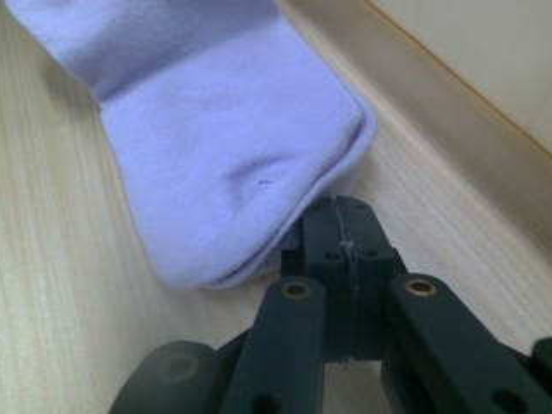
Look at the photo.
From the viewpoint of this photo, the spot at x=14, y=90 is 17.1 cm away.
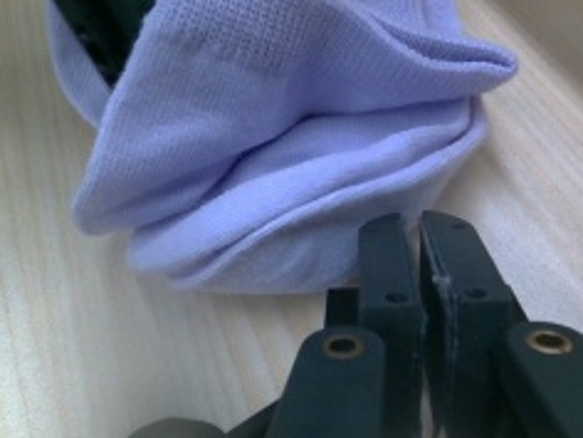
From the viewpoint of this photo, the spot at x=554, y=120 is 12.3 cm away.
